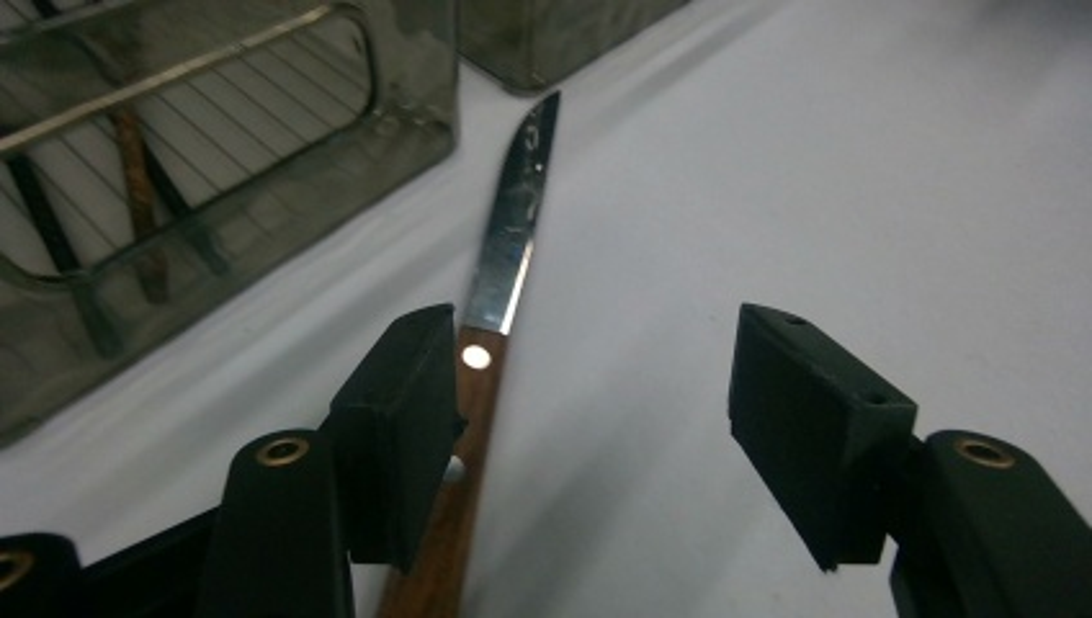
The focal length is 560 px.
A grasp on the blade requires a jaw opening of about 1.4 cm.
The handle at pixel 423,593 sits 11.1 cm from the camera.
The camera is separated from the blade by 16.9 cm.
